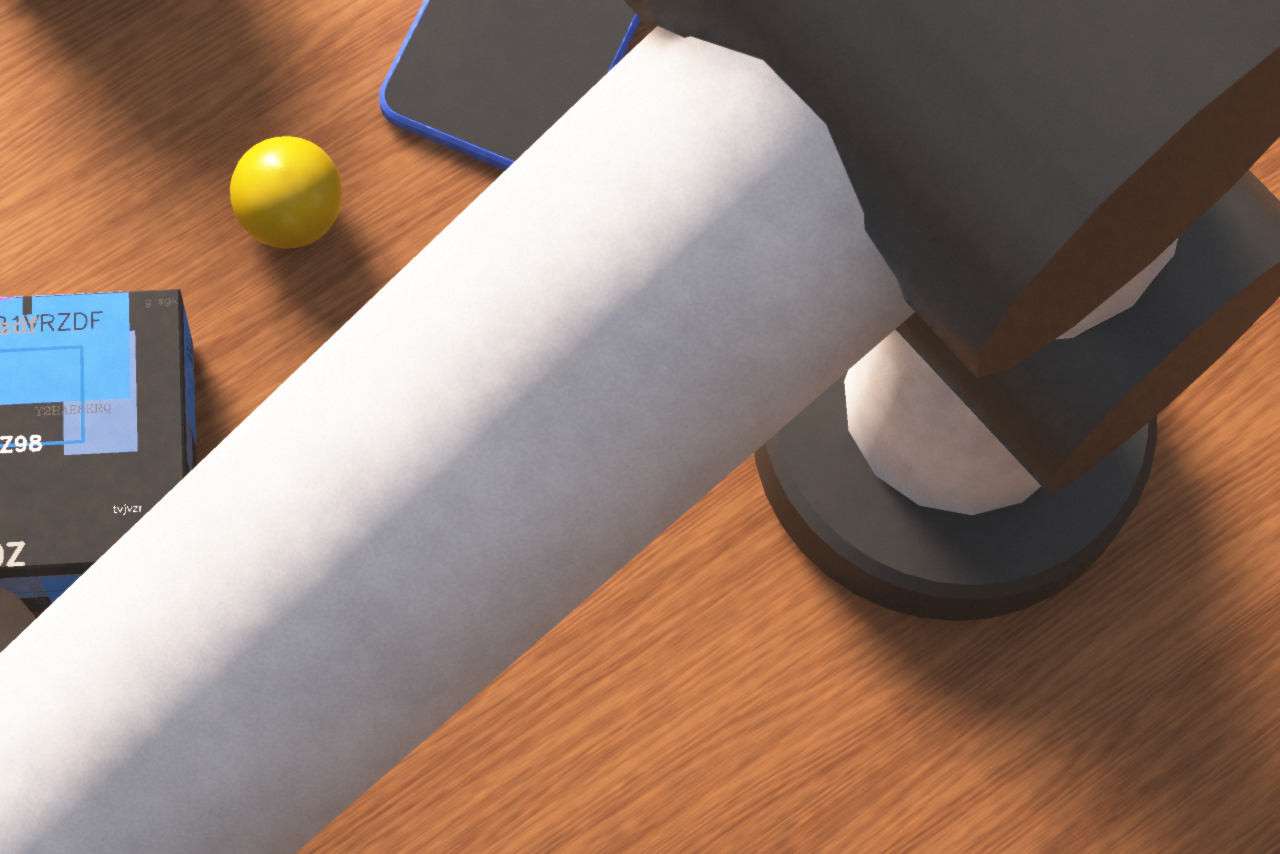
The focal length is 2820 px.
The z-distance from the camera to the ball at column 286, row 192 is 38.8in.
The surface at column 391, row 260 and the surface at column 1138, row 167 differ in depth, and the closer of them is the surface at column 1138, row 167.
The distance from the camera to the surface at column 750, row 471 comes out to 39.4in.
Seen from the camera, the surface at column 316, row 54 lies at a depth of 41.2in.
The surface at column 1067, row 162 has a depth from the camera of 20.5in.
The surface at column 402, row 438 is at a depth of 23.2in.
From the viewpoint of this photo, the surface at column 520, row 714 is 38.1in away.
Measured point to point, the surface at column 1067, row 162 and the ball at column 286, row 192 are 20.0in apart.
